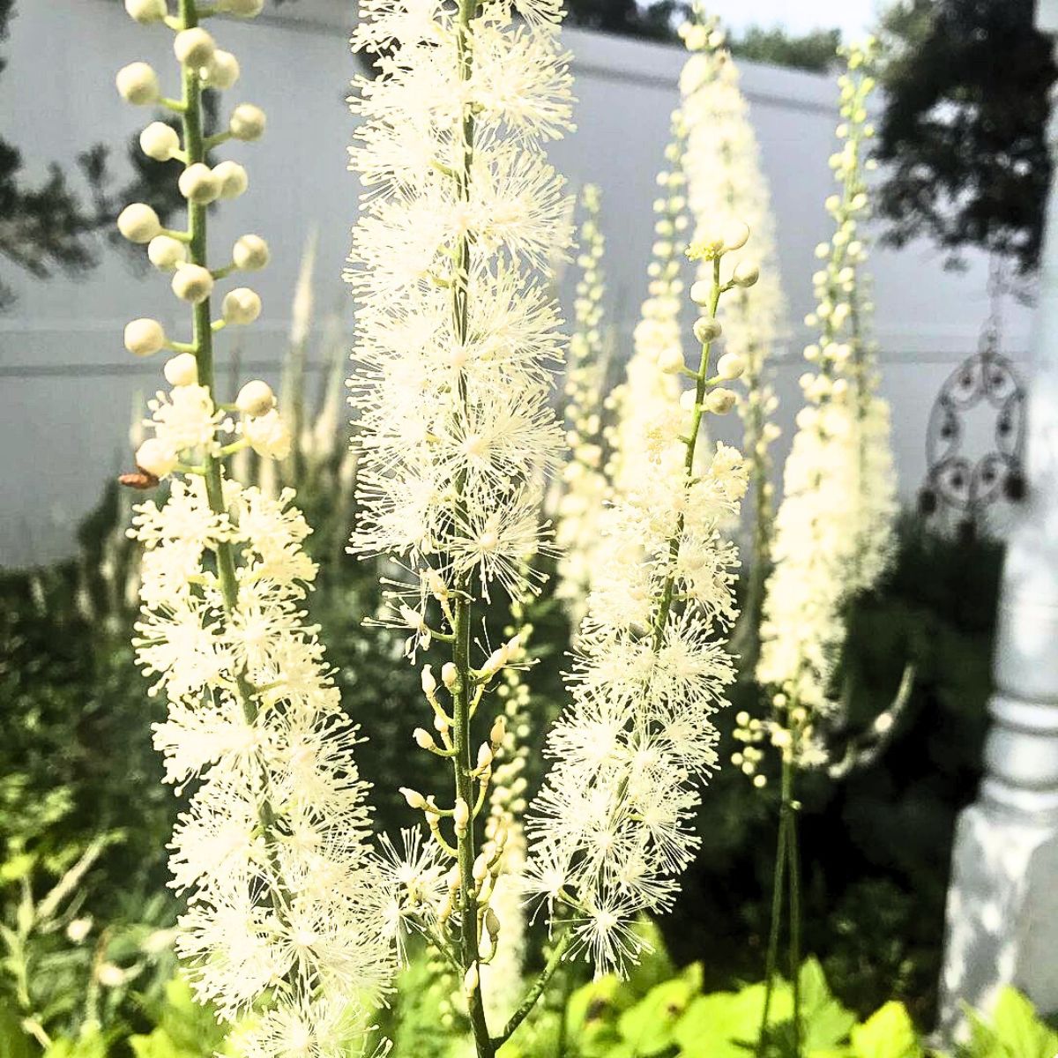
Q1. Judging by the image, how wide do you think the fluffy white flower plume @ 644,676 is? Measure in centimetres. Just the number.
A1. 3.6

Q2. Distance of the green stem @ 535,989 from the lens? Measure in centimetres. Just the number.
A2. 35.5

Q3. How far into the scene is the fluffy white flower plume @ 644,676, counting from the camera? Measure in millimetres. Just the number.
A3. 347

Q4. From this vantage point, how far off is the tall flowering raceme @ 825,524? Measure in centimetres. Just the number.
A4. 50.3

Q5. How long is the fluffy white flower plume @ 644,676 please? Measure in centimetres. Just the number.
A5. 17.6

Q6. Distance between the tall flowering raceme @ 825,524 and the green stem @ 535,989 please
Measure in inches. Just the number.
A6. 8.4

